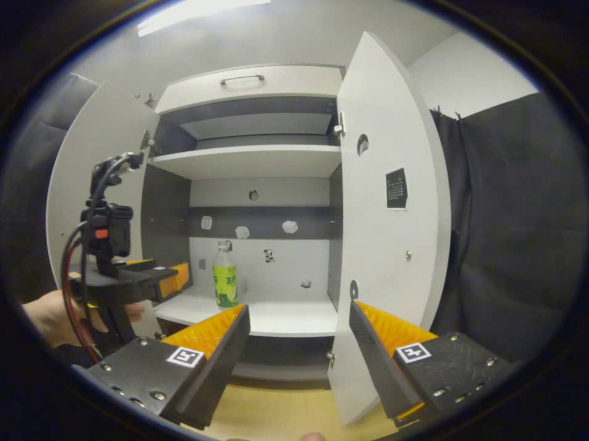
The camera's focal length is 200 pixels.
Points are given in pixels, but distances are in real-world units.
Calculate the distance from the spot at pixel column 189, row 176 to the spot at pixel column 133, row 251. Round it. roughly 35cm
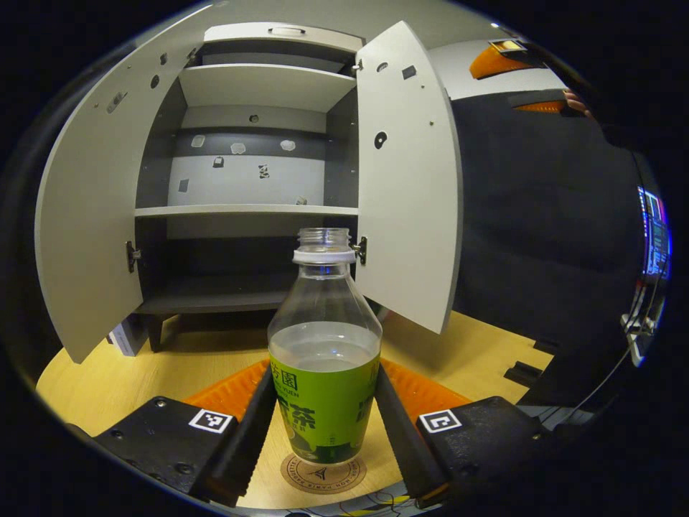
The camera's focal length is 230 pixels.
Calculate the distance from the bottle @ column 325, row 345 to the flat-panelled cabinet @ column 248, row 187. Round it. roughly 64cm
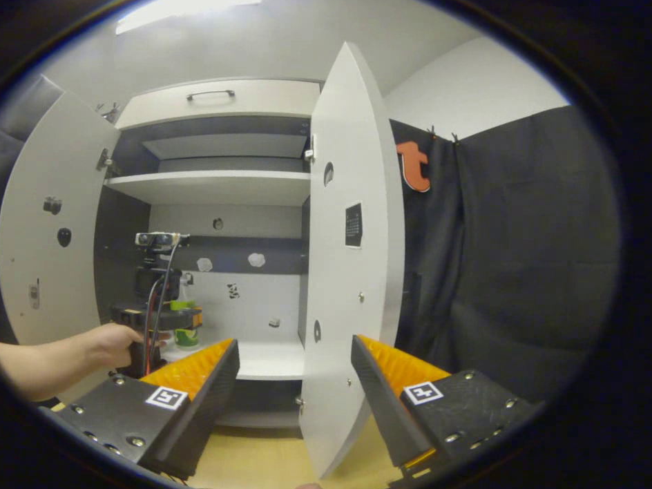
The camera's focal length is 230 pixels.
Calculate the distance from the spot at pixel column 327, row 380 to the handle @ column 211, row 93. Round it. roughly 66cm
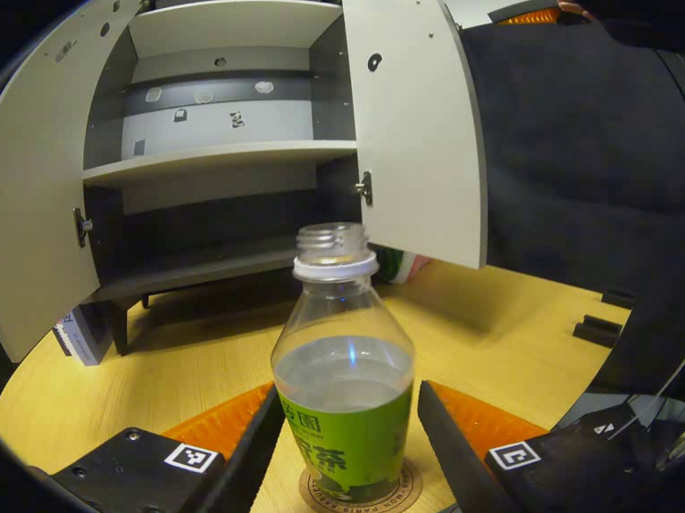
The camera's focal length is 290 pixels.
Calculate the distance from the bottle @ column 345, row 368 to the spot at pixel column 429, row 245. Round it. roughly 27cm
